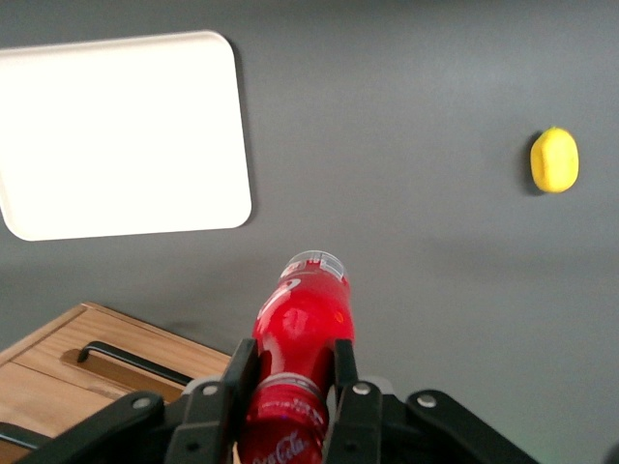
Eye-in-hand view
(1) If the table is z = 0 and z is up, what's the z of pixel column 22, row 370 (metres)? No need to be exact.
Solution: 0.17 meters
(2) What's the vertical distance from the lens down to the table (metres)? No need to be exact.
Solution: 0.55 meters
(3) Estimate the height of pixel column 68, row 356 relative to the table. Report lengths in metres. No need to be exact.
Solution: 0.12 meters
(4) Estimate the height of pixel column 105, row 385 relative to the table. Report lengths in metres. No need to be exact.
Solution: 0.15 meters
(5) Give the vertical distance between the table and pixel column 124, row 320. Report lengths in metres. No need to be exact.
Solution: 0.02 meters
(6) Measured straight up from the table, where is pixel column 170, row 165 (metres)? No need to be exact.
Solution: 0.00 meters
